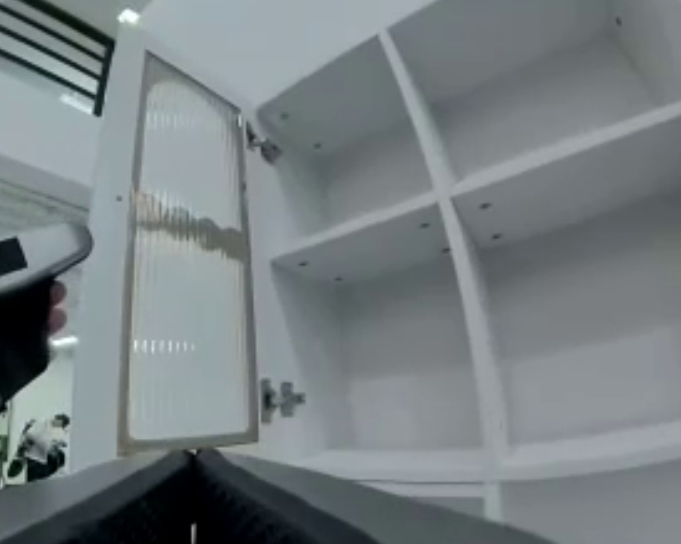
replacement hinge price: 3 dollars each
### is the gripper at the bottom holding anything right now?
no, it doesn't look like it's holding anything.

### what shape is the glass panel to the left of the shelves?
it's a tall, narrow panel that's roughly rectangular.

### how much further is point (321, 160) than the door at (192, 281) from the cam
How much farther point (321, 160) is than the door at (192, 281) from the camera: 444 millimeters.

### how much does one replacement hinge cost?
one replacement hinge costs 3 dollars.

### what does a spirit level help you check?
it helps you check whether a surface is perfectly horizontal or vertical.

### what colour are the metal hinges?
they're silvery grey.

